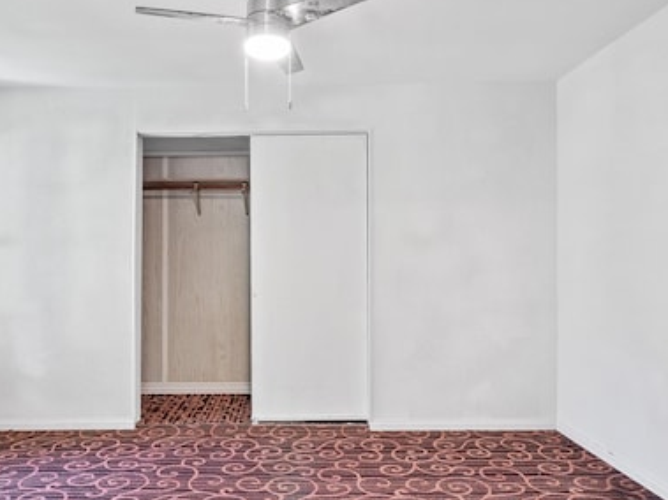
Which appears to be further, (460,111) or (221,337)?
(221,337)

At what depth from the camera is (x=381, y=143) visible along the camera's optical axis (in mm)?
4613

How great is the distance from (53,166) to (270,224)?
1732 millimetres

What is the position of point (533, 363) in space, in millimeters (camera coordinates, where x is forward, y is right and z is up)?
(4563, 1503, -878)

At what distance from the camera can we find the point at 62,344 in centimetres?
428

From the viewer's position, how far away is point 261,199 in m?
4.64

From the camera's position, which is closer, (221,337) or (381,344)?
(381,344)

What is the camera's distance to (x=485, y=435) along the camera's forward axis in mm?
4355

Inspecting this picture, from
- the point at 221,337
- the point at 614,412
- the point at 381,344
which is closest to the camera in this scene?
the point at 614,412

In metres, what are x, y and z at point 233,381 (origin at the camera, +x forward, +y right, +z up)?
(5.69, -1.02, -1.32)

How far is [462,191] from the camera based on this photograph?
15.2ft

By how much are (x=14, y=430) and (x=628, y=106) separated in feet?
15.6

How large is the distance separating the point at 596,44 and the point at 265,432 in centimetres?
344

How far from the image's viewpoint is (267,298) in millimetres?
4620

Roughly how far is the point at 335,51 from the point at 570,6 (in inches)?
52.6

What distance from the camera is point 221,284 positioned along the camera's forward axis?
5.72 metres

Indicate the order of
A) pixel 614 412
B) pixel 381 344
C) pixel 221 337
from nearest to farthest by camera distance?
pixel 614 412 < pixel 381 344 < pixel 221 337

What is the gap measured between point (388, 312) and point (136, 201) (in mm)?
2132

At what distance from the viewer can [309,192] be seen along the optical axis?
4674 mm

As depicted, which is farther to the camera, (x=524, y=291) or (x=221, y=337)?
(x=221, y=337)

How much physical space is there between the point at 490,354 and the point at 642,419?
1.24 meters

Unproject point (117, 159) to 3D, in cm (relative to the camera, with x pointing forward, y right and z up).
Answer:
(442, -168, 70)

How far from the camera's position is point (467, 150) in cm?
464
